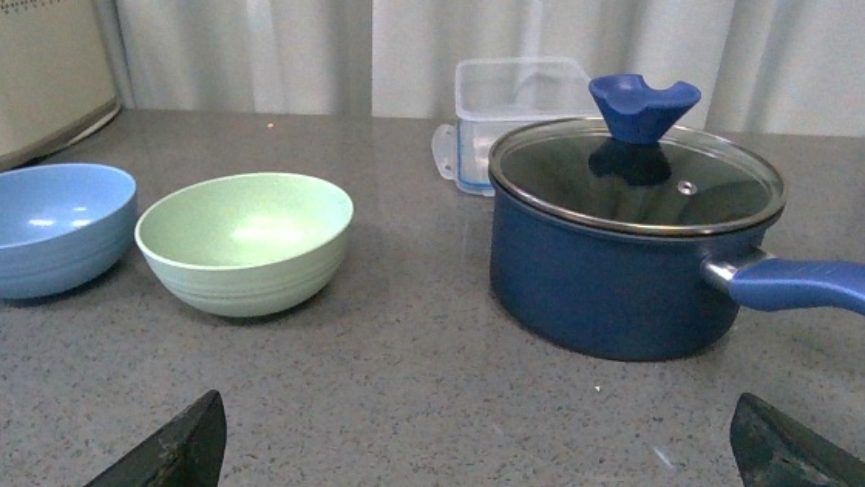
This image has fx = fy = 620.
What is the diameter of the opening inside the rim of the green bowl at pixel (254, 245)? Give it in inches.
4.8
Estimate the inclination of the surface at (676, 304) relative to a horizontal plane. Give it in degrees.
83
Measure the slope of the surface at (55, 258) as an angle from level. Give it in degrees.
74
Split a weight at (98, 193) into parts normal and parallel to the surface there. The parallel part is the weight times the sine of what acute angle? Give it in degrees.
70
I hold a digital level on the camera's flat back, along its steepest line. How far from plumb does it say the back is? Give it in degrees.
28
